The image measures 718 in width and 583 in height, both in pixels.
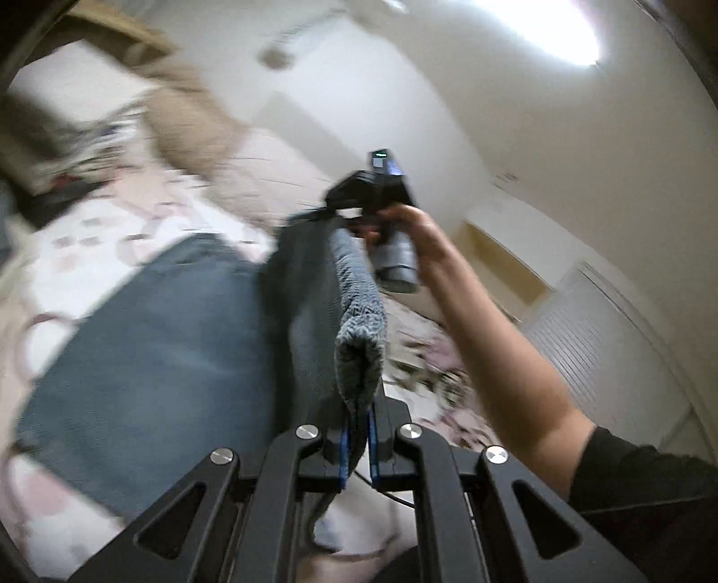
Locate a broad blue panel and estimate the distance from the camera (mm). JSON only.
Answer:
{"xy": [148, 358], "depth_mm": 248}

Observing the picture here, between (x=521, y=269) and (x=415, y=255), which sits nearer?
(x=415, y=255)

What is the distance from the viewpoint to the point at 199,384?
0.284m

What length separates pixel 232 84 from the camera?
816mm

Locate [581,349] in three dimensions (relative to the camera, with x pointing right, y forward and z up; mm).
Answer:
(1068, 961, -209)

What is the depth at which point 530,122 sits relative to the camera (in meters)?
0.790

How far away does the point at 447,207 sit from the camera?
1.643 metres

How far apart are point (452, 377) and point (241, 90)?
4.723ft

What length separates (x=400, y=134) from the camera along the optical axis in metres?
1.236

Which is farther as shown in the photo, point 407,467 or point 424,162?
point 424,162

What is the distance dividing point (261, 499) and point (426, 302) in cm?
143.7

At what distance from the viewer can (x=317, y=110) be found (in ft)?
3.407

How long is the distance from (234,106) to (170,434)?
50.06 inches

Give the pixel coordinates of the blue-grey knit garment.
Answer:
(359, 323)

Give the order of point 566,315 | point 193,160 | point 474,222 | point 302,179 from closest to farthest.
point 193,160 → point 302,179 → point 566,315 → point 474,222

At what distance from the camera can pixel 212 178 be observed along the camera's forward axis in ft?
2.193

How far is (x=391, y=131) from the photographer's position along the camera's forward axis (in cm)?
121.3

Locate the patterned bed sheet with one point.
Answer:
(103,233)

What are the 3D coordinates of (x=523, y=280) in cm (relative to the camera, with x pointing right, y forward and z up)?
(96.8, 136.7, 14.6)

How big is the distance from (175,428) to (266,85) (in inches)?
51.21
